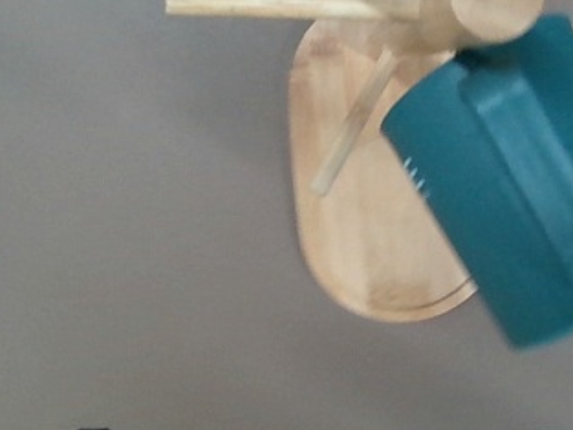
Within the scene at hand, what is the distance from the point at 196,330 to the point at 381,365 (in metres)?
0.130

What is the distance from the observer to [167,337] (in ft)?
1.632

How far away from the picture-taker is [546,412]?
1.641 feet

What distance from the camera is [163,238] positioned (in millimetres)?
484

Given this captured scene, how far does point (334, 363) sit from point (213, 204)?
0.139 meters

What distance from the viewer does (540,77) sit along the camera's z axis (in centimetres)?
20.4

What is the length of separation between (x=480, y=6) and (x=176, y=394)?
0.399m

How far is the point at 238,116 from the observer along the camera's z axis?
468 mm

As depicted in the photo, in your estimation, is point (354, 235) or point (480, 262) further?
point (354, 235)

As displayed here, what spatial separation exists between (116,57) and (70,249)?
13.0 cm

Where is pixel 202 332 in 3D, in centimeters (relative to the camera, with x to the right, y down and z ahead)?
(-5.6, 8.0, 49.6)

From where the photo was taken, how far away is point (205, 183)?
0.477 metres

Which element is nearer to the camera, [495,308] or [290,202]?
[495,308]

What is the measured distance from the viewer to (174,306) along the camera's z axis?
49.3 centimetres

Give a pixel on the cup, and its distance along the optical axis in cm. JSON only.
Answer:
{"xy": [544, 189], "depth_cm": 19.8}

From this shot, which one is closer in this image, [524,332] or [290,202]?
[524,332]

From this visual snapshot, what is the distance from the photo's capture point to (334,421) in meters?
0.506

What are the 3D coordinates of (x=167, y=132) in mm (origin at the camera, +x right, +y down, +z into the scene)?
(-76, -54, 471)
